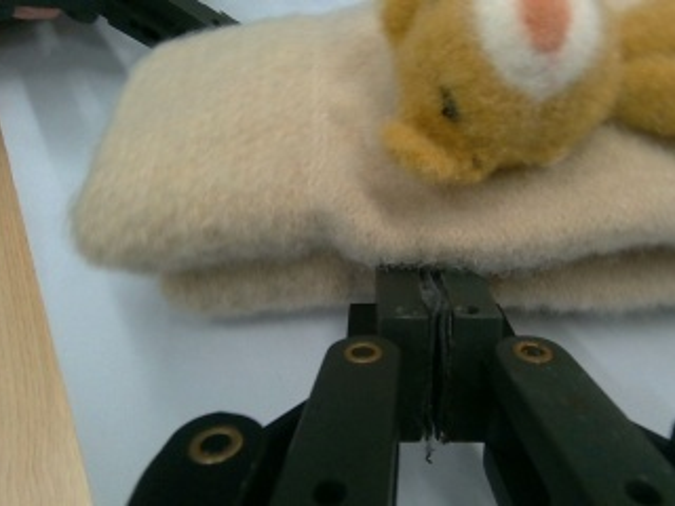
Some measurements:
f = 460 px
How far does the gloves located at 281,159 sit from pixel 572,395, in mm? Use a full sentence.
The vector from pixel 572,395 to the gloves located at 281,159 has a length of 83 mm.
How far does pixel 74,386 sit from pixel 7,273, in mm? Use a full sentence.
The vector from pixel 7,273 to pixel 74,386 has a length of 66 mm.
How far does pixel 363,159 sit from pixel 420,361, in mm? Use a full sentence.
The vector from pixel 420,361 to pixel 363,159 has a length of 41 mm.
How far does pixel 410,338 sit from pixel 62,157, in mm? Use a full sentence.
The vector from pixel 62,157 to pixel 410,338 has a length of 166 mm.
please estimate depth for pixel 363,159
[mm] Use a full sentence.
Along the camera's viewing axis, pixel 363,159 is 92 mm out.
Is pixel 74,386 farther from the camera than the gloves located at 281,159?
Yes.
